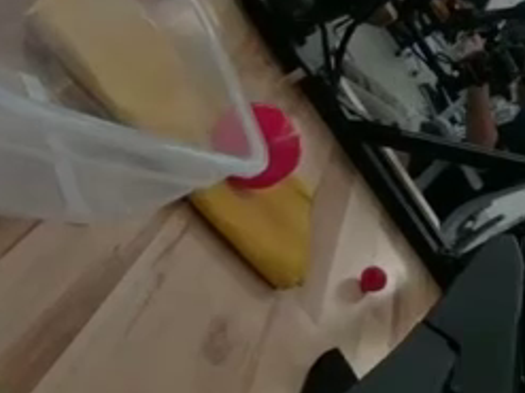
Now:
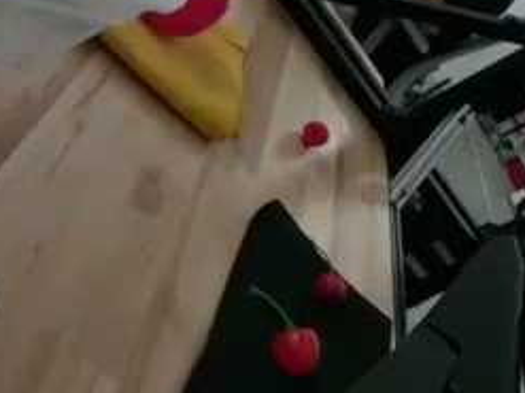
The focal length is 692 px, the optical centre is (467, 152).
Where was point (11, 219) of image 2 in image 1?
[94, 371]
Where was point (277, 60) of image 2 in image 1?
[339, 206]
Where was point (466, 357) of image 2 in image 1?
on the gripper
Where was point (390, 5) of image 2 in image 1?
[447, 151]
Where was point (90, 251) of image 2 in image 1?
out of view
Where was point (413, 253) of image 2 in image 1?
out of view
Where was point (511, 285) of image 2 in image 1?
on the gripper
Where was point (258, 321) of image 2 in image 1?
out of view
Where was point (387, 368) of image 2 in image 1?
on the gripper
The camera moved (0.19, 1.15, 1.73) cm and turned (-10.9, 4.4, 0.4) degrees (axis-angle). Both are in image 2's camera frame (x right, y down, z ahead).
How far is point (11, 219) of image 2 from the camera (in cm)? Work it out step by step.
Match in image 1: (94, 371)
Lens distortion: too large to triangulate
Depth by eye ≈ 27.6 cm
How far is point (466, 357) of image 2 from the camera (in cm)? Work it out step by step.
Match in image 1: it moves with the camera, so can't triangulate
Depth by eye ≈ 6.7 cm
